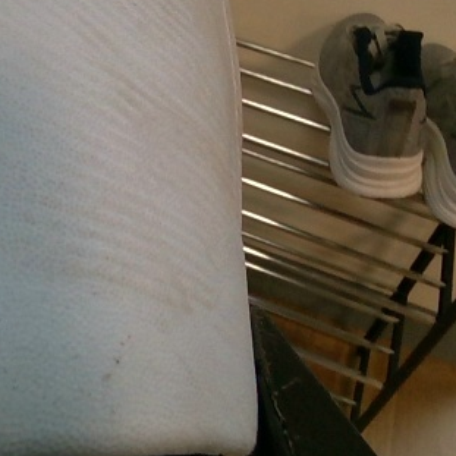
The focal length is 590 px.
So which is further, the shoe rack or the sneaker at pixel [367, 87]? the shoe rack
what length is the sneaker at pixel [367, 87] 0.166 m
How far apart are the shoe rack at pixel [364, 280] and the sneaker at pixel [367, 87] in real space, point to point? 0.421 m
